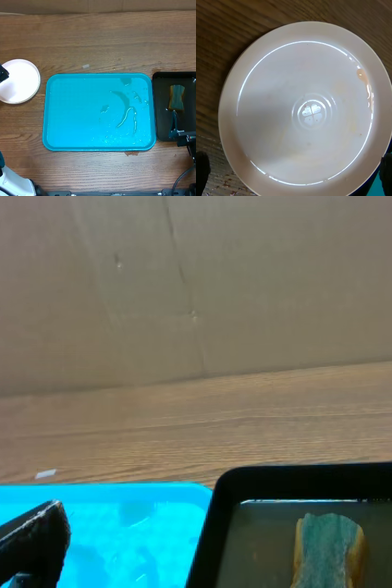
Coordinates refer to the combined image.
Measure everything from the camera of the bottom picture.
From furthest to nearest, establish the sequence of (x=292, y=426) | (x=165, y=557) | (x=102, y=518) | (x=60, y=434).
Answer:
(x=60, y=434) → (x=292, y=426) → (x=102, y=518) → (x=165, y=557)

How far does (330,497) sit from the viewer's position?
0.32 meters

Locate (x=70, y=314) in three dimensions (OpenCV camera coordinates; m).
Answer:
(-0.225, -0.139, 0.665)

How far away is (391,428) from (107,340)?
500 mm

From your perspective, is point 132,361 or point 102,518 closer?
point 102,518

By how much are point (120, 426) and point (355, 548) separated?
0.40 metres

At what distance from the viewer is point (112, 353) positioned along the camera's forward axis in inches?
26.93

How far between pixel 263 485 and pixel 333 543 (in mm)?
94

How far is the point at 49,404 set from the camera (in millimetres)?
703

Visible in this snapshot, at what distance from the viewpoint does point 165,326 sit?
630 mm

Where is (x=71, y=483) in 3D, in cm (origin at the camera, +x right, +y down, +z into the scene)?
(-15.1, 11.3, 45.2)

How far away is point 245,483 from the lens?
0.34 metres

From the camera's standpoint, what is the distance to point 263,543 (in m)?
0.30

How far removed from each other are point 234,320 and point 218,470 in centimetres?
28.2

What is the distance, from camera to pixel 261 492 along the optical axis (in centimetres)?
33.7

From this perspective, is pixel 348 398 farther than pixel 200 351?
No

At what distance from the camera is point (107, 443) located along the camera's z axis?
52.1 cm

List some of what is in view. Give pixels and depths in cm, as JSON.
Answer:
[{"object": "sponge", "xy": [328, 547], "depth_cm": 24.9}, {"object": "black tray", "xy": [327, 476], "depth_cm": 31.2}]
